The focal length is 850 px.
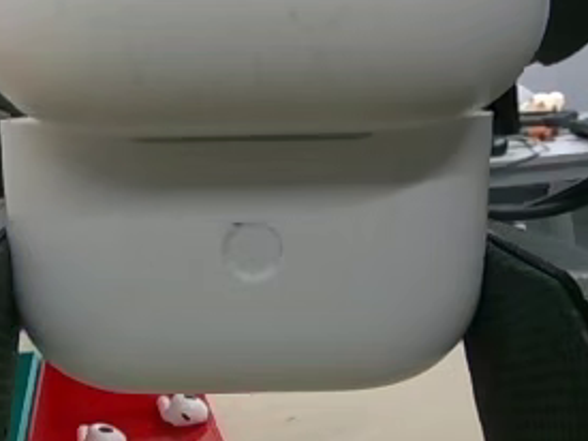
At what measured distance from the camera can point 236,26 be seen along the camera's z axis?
0.233 ft

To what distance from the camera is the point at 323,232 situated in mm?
85

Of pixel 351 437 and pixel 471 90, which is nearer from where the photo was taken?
pixel 471 90

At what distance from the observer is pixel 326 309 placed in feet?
0.28

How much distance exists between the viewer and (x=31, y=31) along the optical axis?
0.231ft

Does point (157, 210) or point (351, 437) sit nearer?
point (157, 210)

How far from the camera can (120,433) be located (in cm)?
32.0

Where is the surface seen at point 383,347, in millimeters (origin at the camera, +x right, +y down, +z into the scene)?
(9, 13, 88)

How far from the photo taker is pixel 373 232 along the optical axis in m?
0.09

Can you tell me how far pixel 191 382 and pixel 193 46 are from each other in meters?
0.04

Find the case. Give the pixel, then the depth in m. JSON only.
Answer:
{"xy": [259, 138], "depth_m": 0.083}

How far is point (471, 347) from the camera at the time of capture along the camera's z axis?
0.10 metres

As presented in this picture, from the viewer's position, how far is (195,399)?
358 millimetres

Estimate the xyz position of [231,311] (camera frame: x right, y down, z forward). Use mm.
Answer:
(-6, 9, 86)

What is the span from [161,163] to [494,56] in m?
0.03

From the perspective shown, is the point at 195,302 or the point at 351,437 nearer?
the point at 195,302

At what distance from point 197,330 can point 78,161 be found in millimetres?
21

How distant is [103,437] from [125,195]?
25.2 cm
